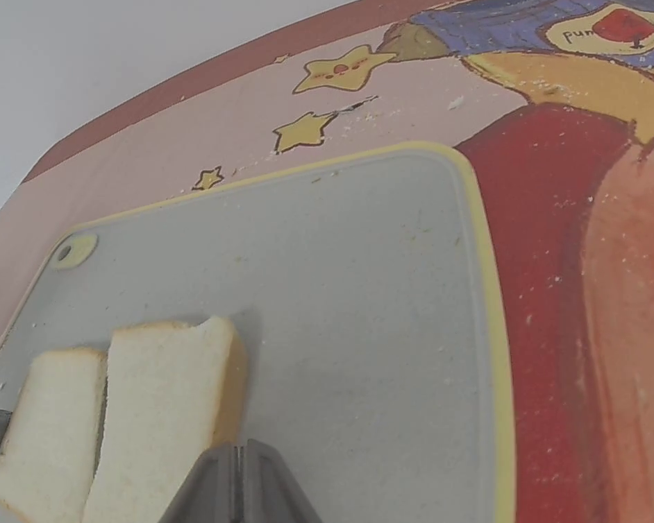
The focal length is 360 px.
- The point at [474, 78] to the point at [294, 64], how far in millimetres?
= 143
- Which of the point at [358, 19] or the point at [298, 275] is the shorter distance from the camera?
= point at [298, 275]
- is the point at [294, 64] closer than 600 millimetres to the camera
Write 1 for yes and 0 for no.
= 1
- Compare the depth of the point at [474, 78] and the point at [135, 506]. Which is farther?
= point at [474, 78]
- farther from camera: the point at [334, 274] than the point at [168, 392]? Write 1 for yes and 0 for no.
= 1
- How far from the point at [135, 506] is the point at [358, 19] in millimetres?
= 345
